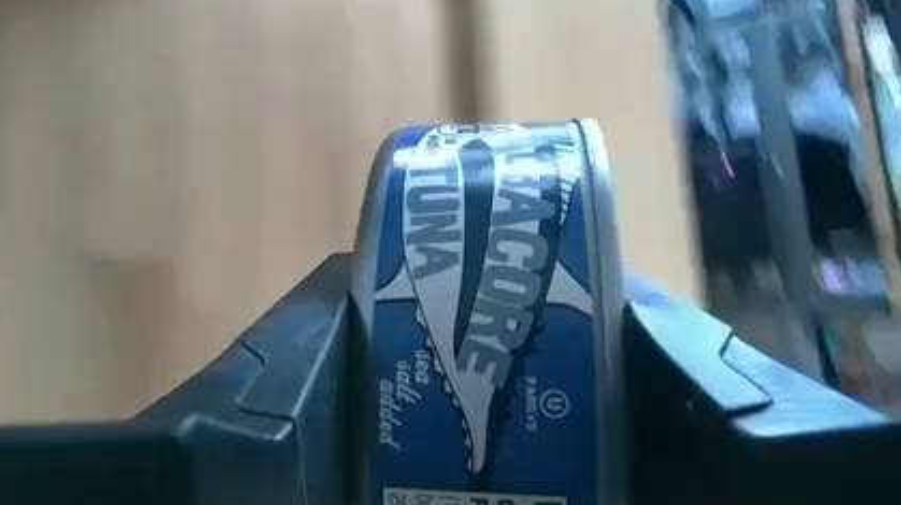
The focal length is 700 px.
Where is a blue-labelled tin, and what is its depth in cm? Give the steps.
Location: (487, 250)
Endpoints: (364, 334), (620, 334)
Span in the image = 620 − 364 = 256 px
Actual span ≈ 3.0 cm
Distance from the camera = focal length × actual span ÷ span in the image = 700 × 3.0 ÷ 256 = 8.2 cm
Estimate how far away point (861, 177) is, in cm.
293.6
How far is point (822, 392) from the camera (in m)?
0.065
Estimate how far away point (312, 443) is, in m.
0.065
